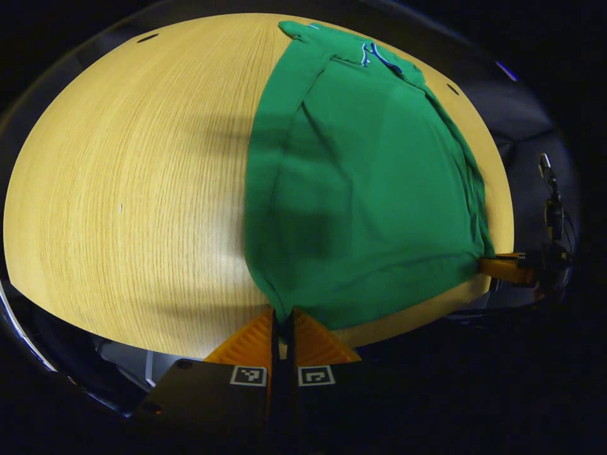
**What's the depth of the bare wood-grain desk at [136, 189] in this frame, in millimetres? A rough figure will do. Say it as you would aloud.**
One hundred nineteen millimetres

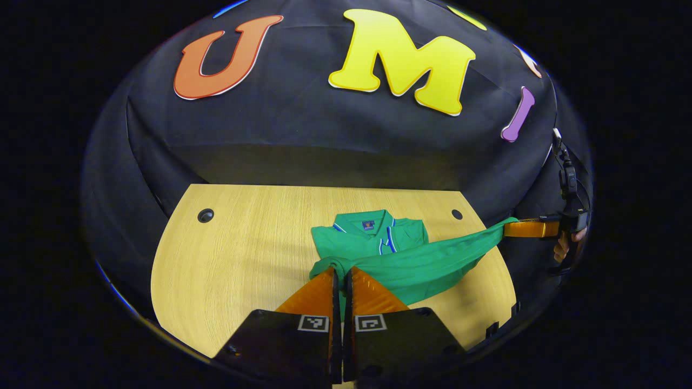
**What's the depth of the green collared polo shirt at [379, 242] in this frame, in millimetres? A rough figure will do. Say it as you would aloud.**
Four hundred twenty millimetres

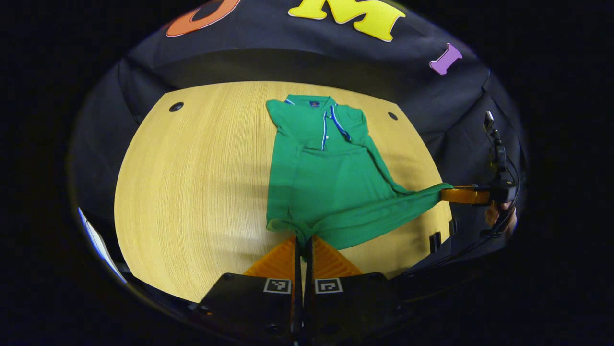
**What's the depth of the surface at [375, 95] in this frame, in millimetres? A rough figure will do. Say it as you would aloud.**
Five hundred seventy-one millimetres

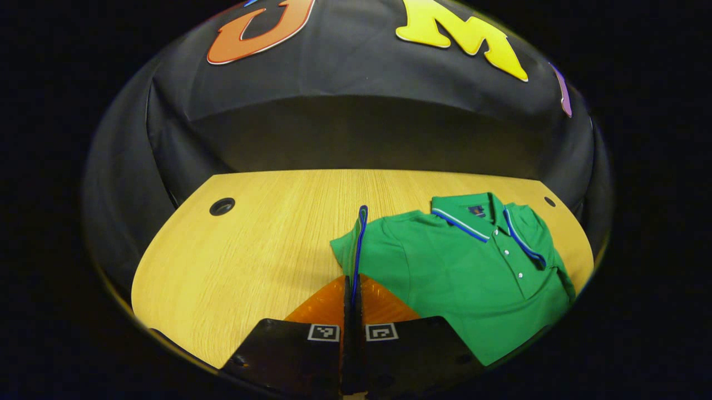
**What's the depth of the sleeve at [359, 239] in this frame, in millimetres? A rough figure will do. Say it as you would aloud.**
Two hundred four millimetres

